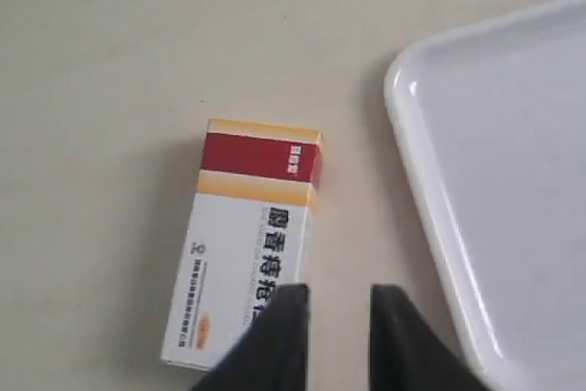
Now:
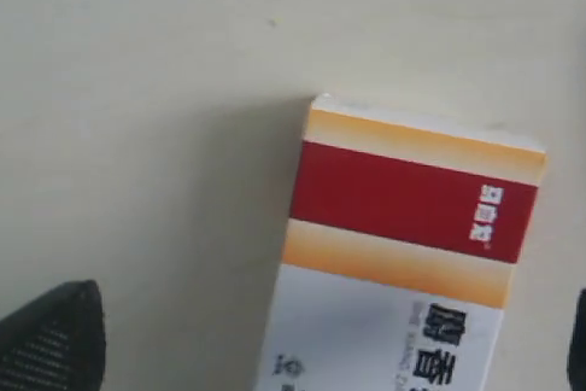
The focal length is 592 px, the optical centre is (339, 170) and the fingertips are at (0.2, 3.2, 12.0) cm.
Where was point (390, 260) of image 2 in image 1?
[249, 186]
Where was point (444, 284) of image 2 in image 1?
[276, 196]
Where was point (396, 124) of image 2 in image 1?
[250, 122]
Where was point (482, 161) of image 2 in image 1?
[290, 135]
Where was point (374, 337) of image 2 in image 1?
[242, 228]
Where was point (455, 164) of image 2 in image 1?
[277, 137]
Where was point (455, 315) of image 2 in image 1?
[283, 212]
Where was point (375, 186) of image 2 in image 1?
[241, 150]
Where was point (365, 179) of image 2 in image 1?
[236, 147]
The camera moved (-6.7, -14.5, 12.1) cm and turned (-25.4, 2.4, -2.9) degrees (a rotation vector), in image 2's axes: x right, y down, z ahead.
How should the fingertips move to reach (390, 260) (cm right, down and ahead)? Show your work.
In image 1: (249, 186)
Lens distortion: small
With the camera's turn undone = (249, 186) rotated by (25.4, -2.4, 2.9) degrees = (220, -99)
Disparity in y = -99 - 260 = -359 px
Pixels from centre = -99 - 170 = -269 px
Depth = (focal length * move down - pixels from centre * move ahead) / disparity = (592 * (-14.5) - (-269) * 12.1) / (-359) = (-8584 - (-3254.9)) / (-359) = -5329.1 / (-359) = 14.8 cm
Right of the camera = (x - centre x) * depth / focal length = (390 - 339) * 14.8 / 592 = 1.3 cm
Down from the camera = (y - centre y) * depth / focal length = (260 - 170) * 14.8 / 592 = 2.2 cm
From the fingertips = (right, down, depth) - fingertips = (1.3, 2.2, 14.8) - (0.2, 3.2, 12.0) = (1.1, -1.0, 2.8) cm
Would the fingertips close on that exact spot? no
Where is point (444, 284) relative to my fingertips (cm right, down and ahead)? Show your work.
In image 1: (276, 196)
Lens distortion: small
With the camera's turn undone = (276, 196) rotated by (25.4, -2.4, 2.9) degrees = (250, -85)
Disparity in y = -85 - 284 = -369 px
Pixels from centre = -85 - 170 = -255 px
Depth = (focal length * move down - pixels from centre * move ahead) / disparity = (592 * (-14.5) - (-255) * 12.1) / (-369) = (-8584 - (-3085.5)) / (-369) = -5498.5 / (-369) = 14.9 cm
Right of the camera = (x - centre x) * depth / focal length = (444 - 339) * 14.9 / 592 = 2.6 cm
Down from the camera = (y - centre y) * depth / focal length = (284 - 170) * 14.9 / 592 = 2.9 cm
From the fingertips = (right, down, depth) - fingertips = (2.6, 2.9, 14.9) - (0.2, 3.2, 12.0) = (2.4, -0.3, 2.9) cm
Would the fingertips close on that exact spot? no
